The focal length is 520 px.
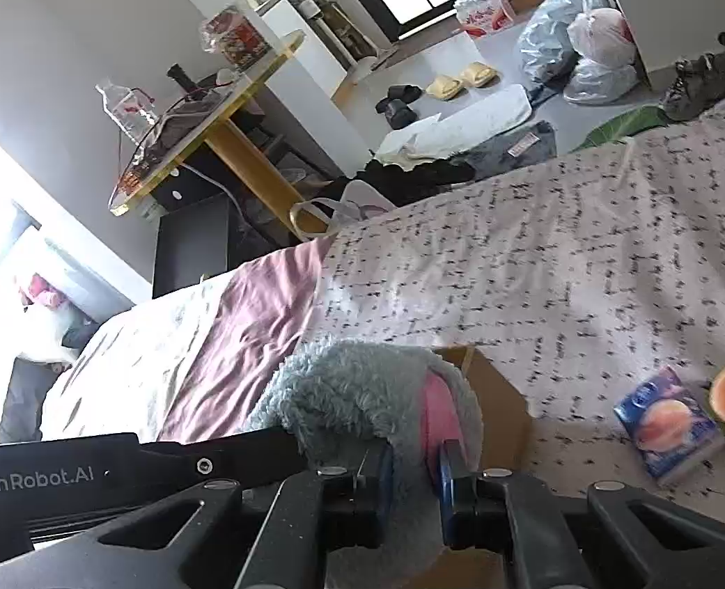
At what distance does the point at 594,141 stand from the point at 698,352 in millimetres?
1149

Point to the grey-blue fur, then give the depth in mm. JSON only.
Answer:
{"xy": [375, 394], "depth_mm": 141}

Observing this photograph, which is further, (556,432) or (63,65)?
(63,65)

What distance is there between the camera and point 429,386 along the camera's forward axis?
0.144 metres

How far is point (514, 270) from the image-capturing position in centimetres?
50.0

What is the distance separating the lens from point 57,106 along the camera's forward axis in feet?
4.911

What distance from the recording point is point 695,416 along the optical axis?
26.1 cm

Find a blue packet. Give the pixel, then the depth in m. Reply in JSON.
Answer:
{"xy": [668, 429], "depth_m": 0.271}

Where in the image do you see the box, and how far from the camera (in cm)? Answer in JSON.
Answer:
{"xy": [501, 401], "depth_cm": 33.2}

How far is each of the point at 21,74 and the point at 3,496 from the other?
6.185ft

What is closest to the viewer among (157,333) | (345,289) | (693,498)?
(693,498)

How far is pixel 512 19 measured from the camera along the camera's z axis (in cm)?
217.4

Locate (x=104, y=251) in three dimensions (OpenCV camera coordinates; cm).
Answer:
(-89.9, -15.6, 165.0)

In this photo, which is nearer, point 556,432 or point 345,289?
point 556,432

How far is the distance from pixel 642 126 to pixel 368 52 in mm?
2333

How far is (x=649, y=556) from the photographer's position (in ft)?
0.185

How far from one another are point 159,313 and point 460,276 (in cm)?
80.7

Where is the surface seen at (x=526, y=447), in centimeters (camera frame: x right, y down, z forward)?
(11.9, 11.1, 35.4)

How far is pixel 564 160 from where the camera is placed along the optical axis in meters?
0.548

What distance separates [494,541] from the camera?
8.5cm
